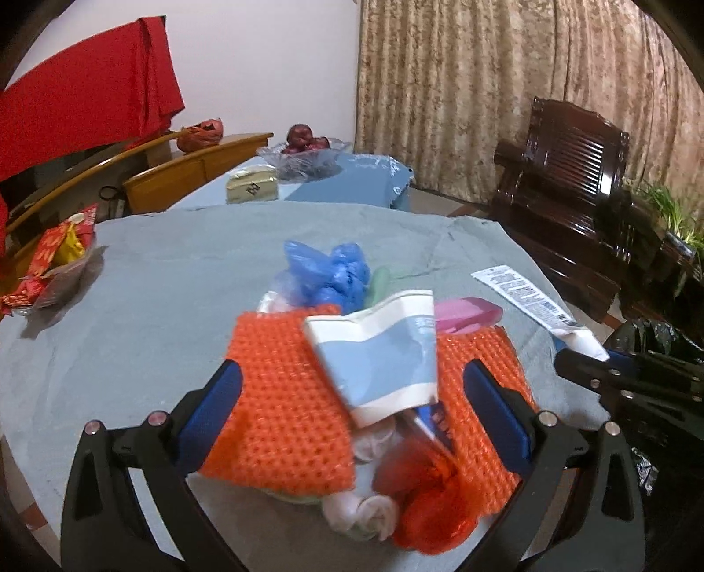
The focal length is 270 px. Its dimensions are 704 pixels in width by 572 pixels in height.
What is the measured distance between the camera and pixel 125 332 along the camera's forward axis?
251 millimetres

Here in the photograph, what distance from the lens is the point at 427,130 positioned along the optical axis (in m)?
1.884

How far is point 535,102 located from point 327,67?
1627 millimetres

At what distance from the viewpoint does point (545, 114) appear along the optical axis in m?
1.100

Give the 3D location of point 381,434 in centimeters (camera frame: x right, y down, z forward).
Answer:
(1.8, 9.5, 15.7)

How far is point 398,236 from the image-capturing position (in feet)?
1.355

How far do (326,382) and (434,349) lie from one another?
72mm

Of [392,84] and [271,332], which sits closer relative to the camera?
[271,332]

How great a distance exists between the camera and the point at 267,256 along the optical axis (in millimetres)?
376

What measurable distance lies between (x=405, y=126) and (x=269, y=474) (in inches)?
95.23

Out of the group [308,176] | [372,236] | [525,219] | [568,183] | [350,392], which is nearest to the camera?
[350,392]

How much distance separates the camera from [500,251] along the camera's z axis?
377mm

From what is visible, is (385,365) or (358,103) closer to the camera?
(385,365)

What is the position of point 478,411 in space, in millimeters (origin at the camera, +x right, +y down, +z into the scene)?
(51, 50, 93)

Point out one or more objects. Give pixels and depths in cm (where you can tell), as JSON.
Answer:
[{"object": "fruit bowl", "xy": [304, 145], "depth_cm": 65.6}, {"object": "blue plastic bag", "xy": [326, 269], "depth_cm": 22.6}, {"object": "white-and-blue tube", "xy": [379, 352], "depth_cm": 14.9}, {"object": "snack bowl", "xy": [53, 264]}, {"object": "dark wooden chair", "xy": [568, 176], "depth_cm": 115.9}, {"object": "pink packet", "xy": [467, 310], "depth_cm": 20.9}]

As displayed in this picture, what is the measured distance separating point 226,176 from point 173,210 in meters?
0.287

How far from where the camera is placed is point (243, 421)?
147mm

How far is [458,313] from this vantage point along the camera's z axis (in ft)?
0.679
